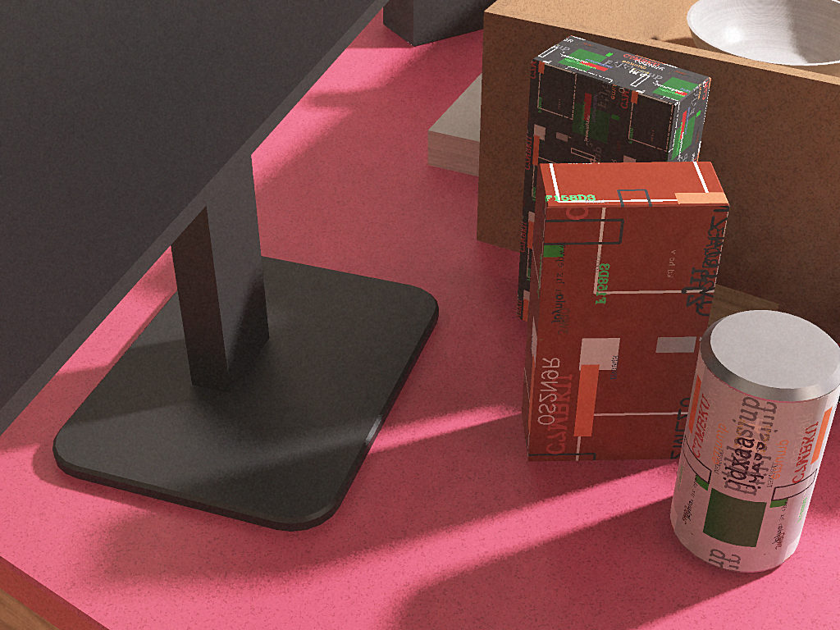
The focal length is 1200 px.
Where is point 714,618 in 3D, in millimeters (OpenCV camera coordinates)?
(143, 147, 583)

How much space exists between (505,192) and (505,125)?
0.05 meters

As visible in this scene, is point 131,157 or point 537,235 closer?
point 131,157

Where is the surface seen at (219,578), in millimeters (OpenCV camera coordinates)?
(-101, 133, 603)

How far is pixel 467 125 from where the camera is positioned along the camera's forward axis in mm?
917

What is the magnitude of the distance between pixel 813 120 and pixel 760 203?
0.06 metres

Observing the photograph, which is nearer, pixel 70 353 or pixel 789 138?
pixel 70 353

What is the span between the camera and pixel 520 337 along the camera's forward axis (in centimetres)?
75.8

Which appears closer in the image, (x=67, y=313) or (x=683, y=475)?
(x=67, y=313)

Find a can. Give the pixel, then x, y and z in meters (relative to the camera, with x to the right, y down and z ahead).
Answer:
(754, 439), at (0.153, 0.057, 0.548)

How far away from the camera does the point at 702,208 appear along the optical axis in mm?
570

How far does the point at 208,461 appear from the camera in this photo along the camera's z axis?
0.66 m

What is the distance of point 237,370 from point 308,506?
112 millimetres

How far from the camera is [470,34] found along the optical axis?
1.12m

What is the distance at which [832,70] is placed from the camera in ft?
3.17

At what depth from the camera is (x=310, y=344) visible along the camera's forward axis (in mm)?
737

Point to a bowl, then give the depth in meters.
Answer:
[771,31], 1.080 meters

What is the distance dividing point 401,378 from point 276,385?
74mm

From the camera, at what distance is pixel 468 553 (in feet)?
2.02
